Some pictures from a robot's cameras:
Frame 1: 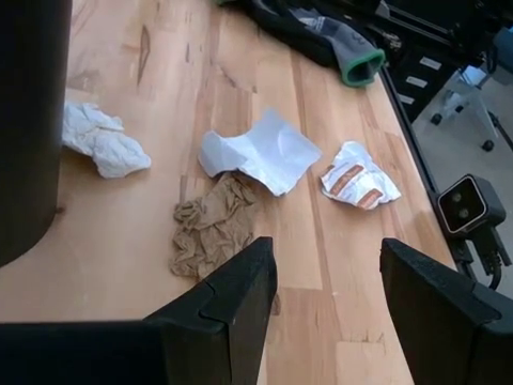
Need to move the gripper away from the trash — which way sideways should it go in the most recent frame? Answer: Left.
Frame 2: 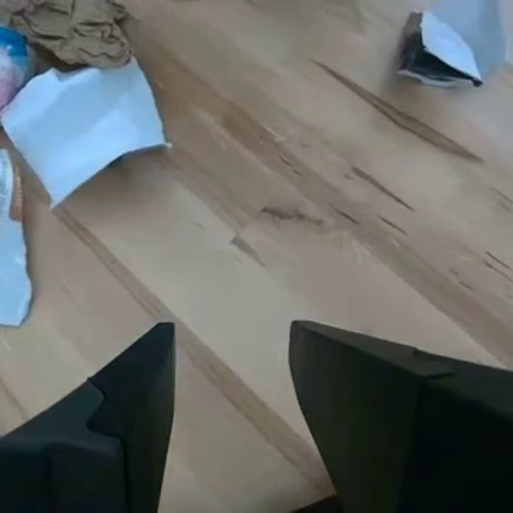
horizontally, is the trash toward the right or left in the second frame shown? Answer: Left.
